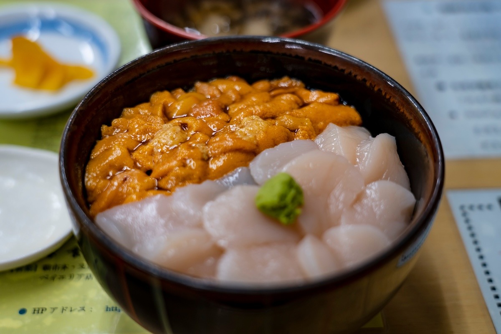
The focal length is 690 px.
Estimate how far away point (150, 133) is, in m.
0.318
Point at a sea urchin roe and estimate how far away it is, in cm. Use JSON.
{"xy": [203, 134], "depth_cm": 31.2}
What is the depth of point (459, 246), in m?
0.355
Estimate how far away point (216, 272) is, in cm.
25.7
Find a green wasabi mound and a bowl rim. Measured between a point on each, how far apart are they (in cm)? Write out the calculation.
Green wasabi mound: pixel (280, 198), depth: about 25.8 cm
Bowl rim: pixel (227, 288), depth: about 23.1 cm
Difference in the image plane: about 3.4 cm
Depth difference = 25.8 - 23.1 = 2.7 cm
Total distance = sqrt(difference in the image plane^2 + depth difference^2) = sqrt(3.4^2 + 2.7^2) = 4.3 cm
